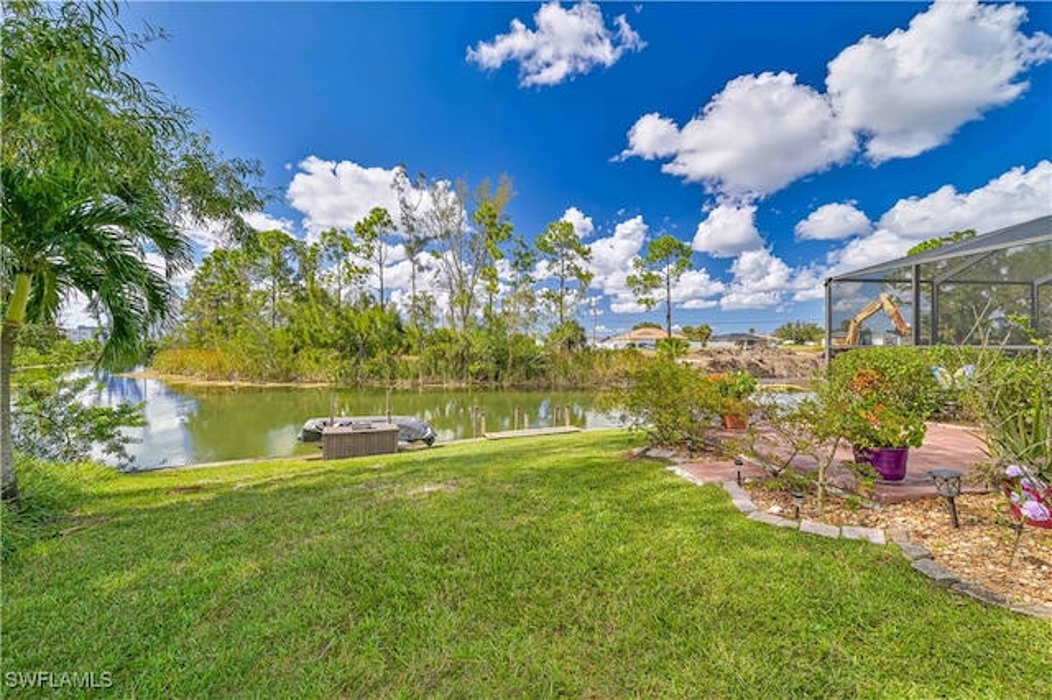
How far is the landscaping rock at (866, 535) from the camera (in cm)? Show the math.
Edges: (841, 530), (885, 538)
Real span ≈ 26.6 cm
Span in pixels = √((885 − 841)² + (538 − 530)²) = 45 px
Focal length ≈ 410 px
Depth = focal length × real span / span in pixels = 410 × 26.6 / 45 = 242.4 cm
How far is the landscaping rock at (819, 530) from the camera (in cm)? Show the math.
Edges: (800, 525), (840, 533)
Real span ≈ 25.2 cm
Span in pixels = √((840 − 800)² + (533 − 525)²) = 41 px
Depth = focal length × real span / span in pixels = 410 × 25.2 / 41 = 252.0 cm
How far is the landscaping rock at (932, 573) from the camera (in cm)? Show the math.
Edges: (916, 560), (953, 583)
Real span ≈ 21.4 cm
Span in pixels = √((953 − 916)² + (583 − 560)²) = 44 px
Depth = focal length × real span / span in pixels = 410 × 21.4 / 44 = 199.4 cm
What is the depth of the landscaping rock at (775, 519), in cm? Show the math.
Edges: (748, 513), (798, 527)
Real span ≈ 33.4 cm
Span in pixels = √((798 − 748)² + (527 − 513)²) = 52 px
Depth = focal length × real span / span in pixels = 410 × 33.4 / 52 = 263.3 cm
